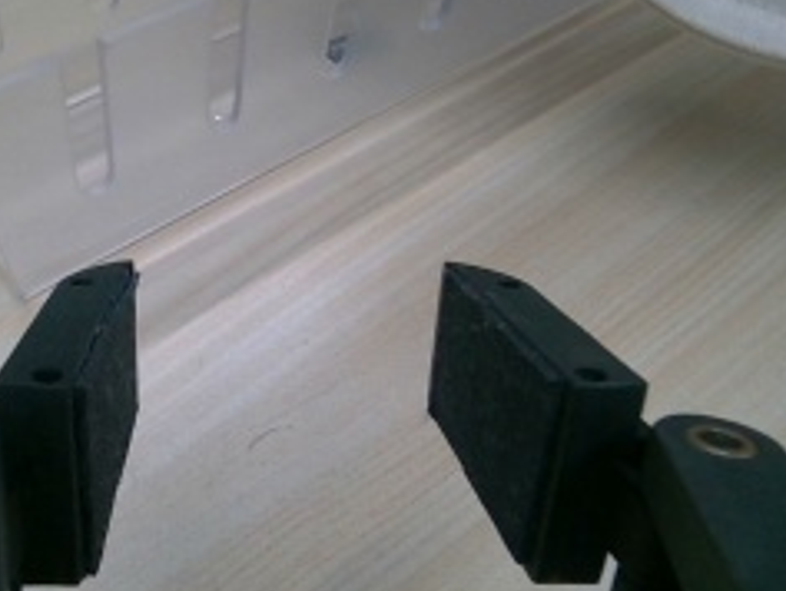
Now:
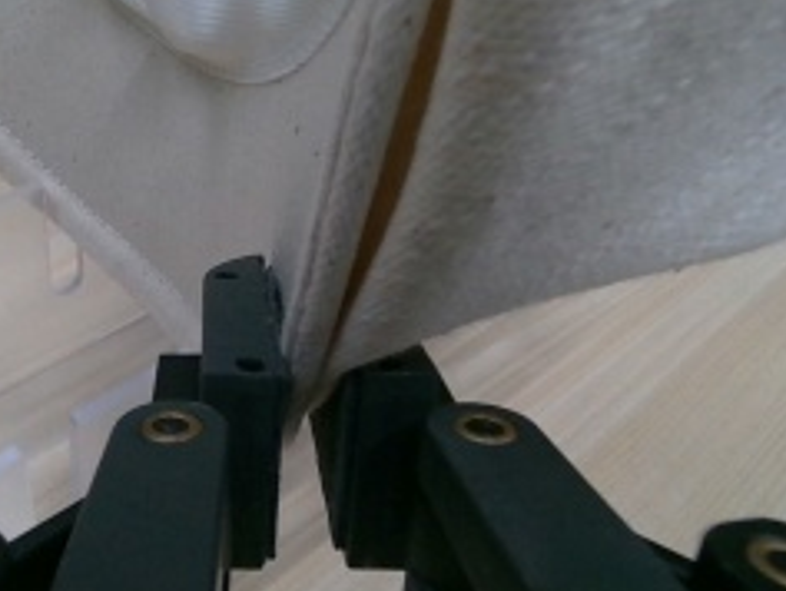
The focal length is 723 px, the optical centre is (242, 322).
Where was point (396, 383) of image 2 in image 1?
on the gripper
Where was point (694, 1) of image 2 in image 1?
out of view
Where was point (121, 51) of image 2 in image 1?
out of view
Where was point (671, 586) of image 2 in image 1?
on the gripper
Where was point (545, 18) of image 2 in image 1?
out of view
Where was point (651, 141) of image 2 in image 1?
out of view
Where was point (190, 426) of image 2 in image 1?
on the gripper
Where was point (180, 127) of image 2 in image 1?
out of view
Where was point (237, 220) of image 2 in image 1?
out of view
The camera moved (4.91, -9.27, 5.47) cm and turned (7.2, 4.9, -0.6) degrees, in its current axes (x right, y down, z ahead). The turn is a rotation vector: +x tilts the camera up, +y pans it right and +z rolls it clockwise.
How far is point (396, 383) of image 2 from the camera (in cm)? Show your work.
Same point in image 1: it moves with the camera, so can't triangulate
Estimated depth ≈ 8.5 cm
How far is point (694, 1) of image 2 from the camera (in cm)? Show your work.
Same point in image 1: out of view, so can't triangulate
Estimated depth ≈ 6.5 cm
